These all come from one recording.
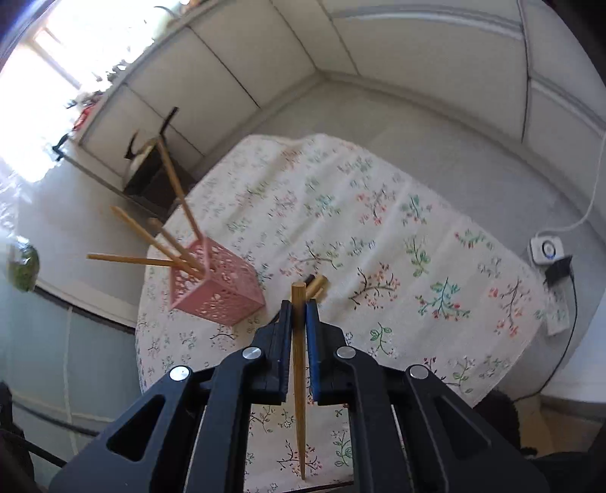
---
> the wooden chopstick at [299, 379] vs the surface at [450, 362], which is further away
surface at [450, 362]
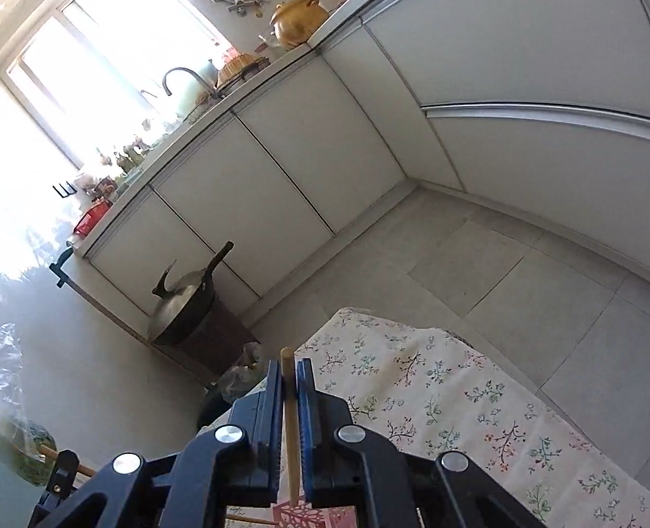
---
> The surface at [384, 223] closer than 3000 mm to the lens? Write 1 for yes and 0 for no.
1
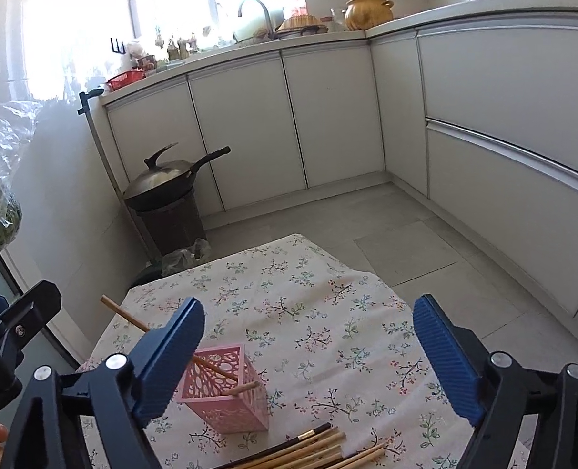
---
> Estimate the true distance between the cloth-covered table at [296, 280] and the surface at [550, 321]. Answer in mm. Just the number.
694
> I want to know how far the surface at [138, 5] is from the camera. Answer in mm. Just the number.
1274
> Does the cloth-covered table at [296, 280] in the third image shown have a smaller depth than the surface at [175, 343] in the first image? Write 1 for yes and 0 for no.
0
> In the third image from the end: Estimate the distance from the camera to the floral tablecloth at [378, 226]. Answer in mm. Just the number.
261
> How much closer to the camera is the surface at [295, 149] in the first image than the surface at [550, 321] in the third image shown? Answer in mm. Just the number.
109
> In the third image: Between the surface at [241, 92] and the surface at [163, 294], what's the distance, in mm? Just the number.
884
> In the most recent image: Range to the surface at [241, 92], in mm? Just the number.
1098
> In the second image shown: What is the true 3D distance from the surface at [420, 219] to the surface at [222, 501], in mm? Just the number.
1246
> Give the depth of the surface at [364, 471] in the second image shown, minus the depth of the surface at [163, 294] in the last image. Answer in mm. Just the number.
-517
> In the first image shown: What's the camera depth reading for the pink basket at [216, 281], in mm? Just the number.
231
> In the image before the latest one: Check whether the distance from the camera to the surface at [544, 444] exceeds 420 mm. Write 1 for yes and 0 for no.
0
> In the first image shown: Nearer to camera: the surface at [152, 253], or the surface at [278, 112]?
surface at [152, 253]
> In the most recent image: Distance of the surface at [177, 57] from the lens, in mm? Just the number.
1426
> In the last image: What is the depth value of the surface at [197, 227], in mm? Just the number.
1136
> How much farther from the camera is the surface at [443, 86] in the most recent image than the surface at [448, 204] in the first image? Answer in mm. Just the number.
483
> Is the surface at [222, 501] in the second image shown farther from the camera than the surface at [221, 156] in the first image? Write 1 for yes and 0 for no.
0
